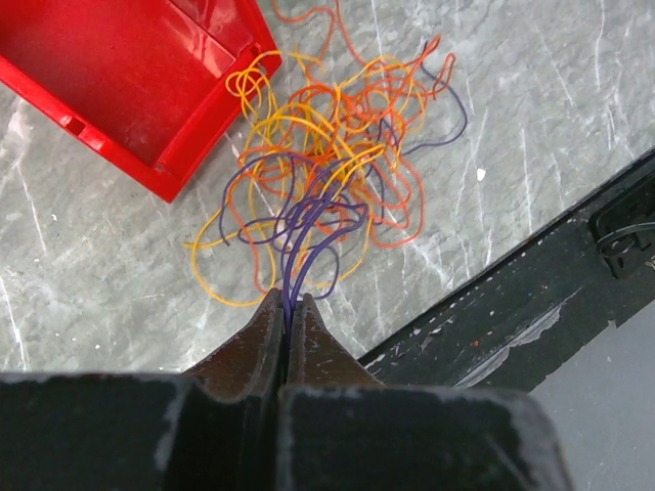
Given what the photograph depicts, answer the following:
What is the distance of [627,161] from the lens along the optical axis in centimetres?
43.0

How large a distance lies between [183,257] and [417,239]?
18.3 cm

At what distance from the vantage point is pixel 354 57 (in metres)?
0.336

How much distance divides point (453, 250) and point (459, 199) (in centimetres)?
4.2

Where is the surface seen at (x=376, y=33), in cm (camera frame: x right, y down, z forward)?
(3.7, -16.3, 34.1)

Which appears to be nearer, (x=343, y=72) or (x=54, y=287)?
(x=54, y=287)

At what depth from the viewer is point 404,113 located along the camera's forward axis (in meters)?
0.352

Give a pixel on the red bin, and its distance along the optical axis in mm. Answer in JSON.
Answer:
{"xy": [116, 92], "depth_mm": 283}

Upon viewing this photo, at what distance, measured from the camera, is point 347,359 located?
0.089m

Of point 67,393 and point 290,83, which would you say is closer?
point 67,393

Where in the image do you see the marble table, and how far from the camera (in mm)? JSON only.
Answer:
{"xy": [13, 256], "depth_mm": 272}

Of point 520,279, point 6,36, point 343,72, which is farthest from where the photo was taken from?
point 520,279

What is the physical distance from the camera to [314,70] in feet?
1.074

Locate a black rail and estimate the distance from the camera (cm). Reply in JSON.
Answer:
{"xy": [535, 307], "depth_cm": 40.5}

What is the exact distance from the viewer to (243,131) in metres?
0.313

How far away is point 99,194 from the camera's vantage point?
0.938 ft

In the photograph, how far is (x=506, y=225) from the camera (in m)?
0.390

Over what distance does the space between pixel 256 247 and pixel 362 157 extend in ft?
0.349

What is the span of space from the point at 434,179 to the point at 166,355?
0.247 meters

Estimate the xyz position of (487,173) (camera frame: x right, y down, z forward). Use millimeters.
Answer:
(136, -61, 381)
